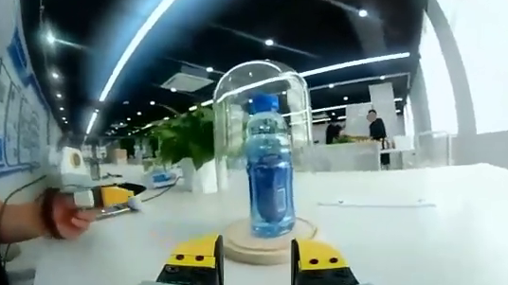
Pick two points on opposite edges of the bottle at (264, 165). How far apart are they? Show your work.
Real size ≈ 6.5 cm
Edge pixels: (246, 167), (291, 163)
Size in the image = √((291 - 246)² + (167 - 163)²) = 45 px
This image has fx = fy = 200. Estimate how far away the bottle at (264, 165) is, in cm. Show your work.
Distance from the camera = focal length · real size / size in the image = 200 · 6.5 / 45 = 28.9 cm
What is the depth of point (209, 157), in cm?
63.0
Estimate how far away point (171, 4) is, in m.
1.722
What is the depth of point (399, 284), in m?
0.119
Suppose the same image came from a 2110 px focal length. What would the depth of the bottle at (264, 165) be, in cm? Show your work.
Distance from the camera = focal length · real size / size in the image = 2110 · 6.5 / 45 = 304.8 cm
